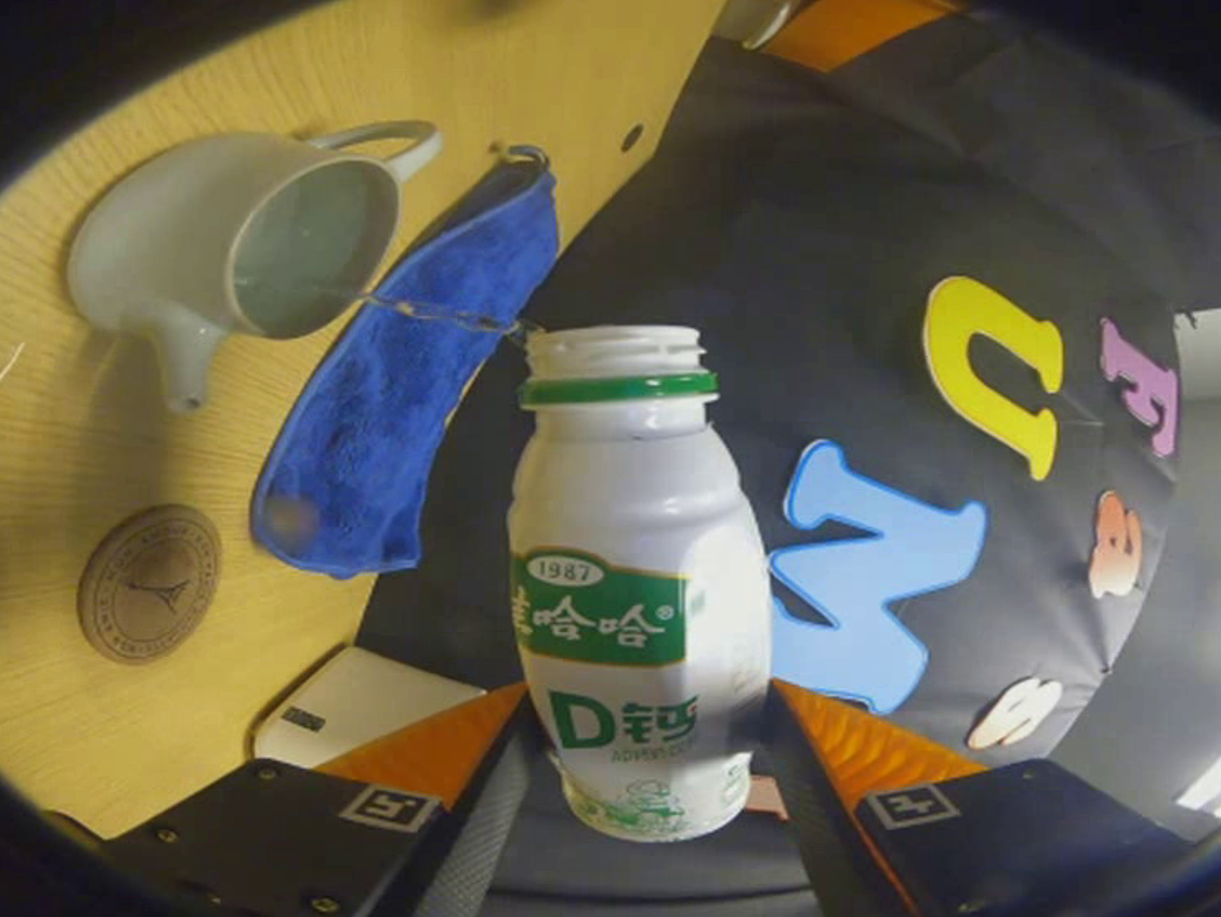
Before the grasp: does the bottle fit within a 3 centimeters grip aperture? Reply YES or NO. NO
